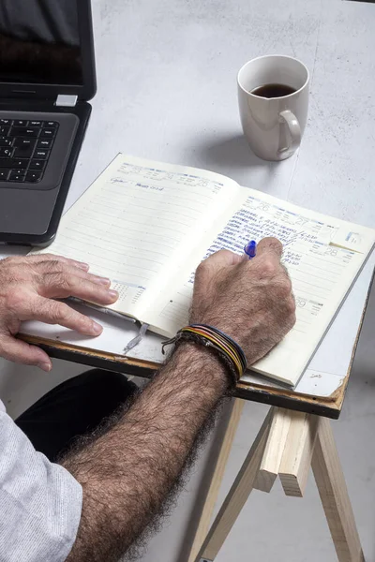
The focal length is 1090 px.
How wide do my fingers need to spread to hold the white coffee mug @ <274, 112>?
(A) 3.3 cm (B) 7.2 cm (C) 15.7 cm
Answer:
(B)
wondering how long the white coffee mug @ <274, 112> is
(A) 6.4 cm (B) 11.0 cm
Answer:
(B)
